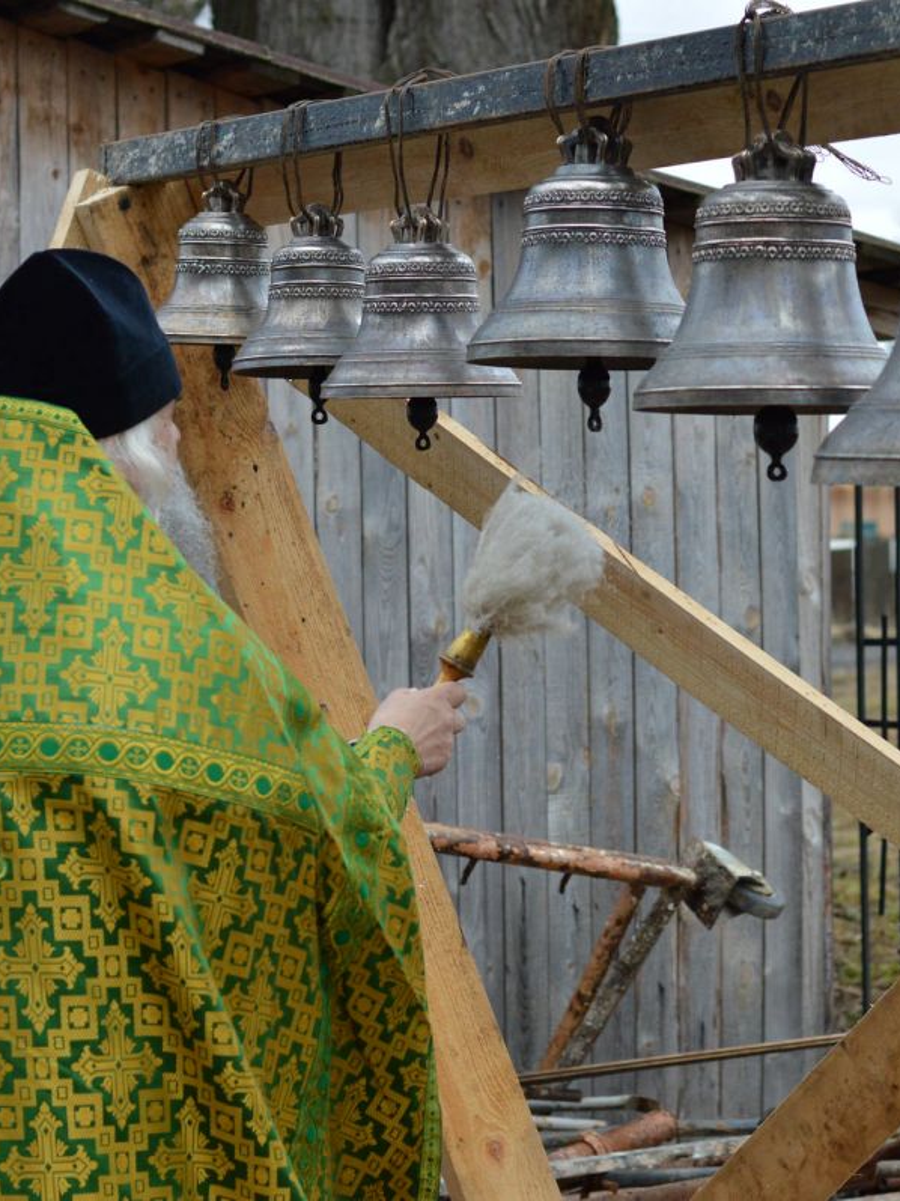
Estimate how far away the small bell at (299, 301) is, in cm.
409.0
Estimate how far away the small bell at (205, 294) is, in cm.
423.4
